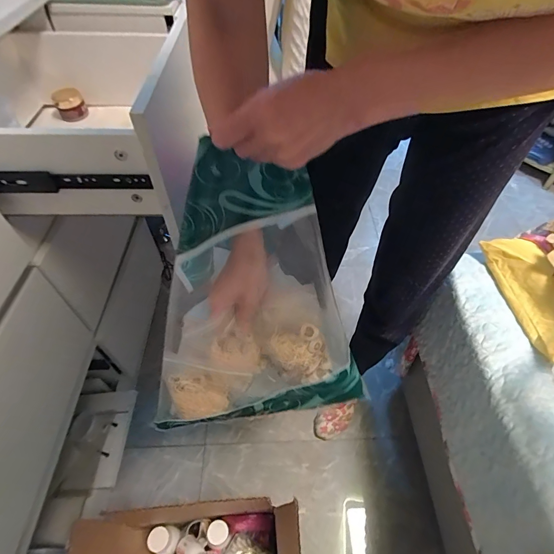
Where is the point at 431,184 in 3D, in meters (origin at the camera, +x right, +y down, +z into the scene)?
(0.216, -0.128, 0.472)

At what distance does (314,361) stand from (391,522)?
0.57 meters

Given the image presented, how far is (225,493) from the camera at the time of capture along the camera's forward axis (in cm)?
79.2

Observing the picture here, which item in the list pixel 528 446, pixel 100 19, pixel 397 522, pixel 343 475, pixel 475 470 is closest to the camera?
pixel 528 446

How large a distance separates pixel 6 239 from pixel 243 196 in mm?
378

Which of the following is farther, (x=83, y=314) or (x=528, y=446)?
(x=83, y=314)

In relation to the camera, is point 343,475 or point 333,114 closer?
point 333,114

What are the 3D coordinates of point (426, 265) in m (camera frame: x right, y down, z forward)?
(0.224, -0.017, 0.504)

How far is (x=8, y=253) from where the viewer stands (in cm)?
49.6

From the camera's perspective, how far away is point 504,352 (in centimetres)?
49.1

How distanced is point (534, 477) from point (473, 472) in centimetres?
12.2

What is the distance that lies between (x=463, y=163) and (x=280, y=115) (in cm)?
28.1

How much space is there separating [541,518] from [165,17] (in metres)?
0.96

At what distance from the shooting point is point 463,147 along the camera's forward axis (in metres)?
0.41

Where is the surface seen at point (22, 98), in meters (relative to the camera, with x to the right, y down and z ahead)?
(-0.470, -0.328, 0.659)

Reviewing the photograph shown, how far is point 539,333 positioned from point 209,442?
0.77m

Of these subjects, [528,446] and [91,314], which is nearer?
[528,446]

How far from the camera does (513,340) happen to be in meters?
0.50

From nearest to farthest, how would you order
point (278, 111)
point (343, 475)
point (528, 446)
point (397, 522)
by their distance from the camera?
point (278, 111) → point (528, 446) → point (397, 522) → point (343, 475)

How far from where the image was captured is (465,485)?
0.52 m

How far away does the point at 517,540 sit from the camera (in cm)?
40.7

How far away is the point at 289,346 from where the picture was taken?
42.5 cm

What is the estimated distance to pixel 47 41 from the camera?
646 millimetres
